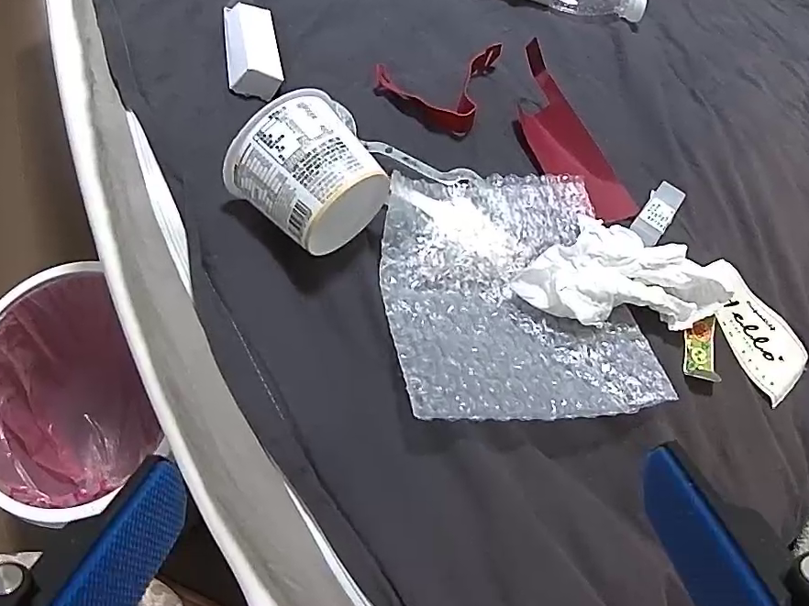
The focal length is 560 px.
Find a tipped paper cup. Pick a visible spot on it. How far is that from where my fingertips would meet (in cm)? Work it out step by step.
Where the fingertips would meet: at (416, 450), depth ≈ 13.1 cm
Tipped paper cup: at (300, 171), depth ≈ 24.3 cm
Ahead = object depth - fingertip depth = 24.3 - 13.1 = 11.2 cm
Right of the fingertips ≈ -5.2 cm
Down from the fingertips ≈ -9.4 cm
Straight-line distance = sqrt(ahead^2 + right^2 + down^2) = sqrt(11.2^2 + (-5.2)^2 + (-9.4)^2) = 15.5 cm
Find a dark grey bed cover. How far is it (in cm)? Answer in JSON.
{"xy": [745, 119], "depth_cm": 43.0}
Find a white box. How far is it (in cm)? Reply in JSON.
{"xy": [250, 48], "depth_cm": 36.2}
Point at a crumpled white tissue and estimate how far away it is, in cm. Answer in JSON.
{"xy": [608, 271], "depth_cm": 27.7}
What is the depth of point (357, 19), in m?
0.43
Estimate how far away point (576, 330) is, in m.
0.27
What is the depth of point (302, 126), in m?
0.25
